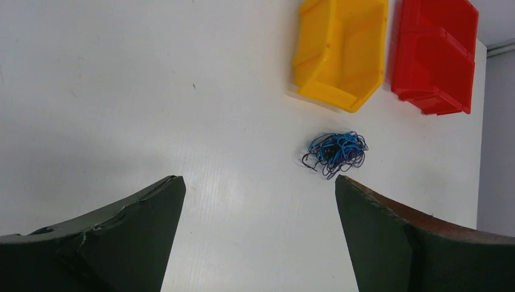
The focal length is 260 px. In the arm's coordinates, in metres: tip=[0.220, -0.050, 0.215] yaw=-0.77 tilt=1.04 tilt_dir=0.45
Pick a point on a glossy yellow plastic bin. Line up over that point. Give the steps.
Glossy yellow plastic bin: at (338, 61)
Where the gripper would land: (176, 173)
Error right in the picture: about 0.269 m
Error up in the picture: about 0.194 m
Picture right, in the arm's axes = (cos(yaw), sin(yaw)) = (cos(-0.77), sin(-0.77)) = (0.718, -0.696)
Picture up, in the arm's axes = (-sin(yaw), cos(yaw)) = (0.696, 0.718)
Move = error right * picture right + error up * picture up = 0.269 * (0.718, -0.696) + 0.194 * (0.696, 0.718) = (0.328, -0.048) m
New position = tip + move = (0.220, -0.050) + (0.328, -0.048) = (0.548, -0.098) m
Length of the move = sqrt(0.328^2 + (-0.048)^2) = 0.331 m
Lined up to begin with (within 0.02 m)? 0.331 >= 0.02, so no
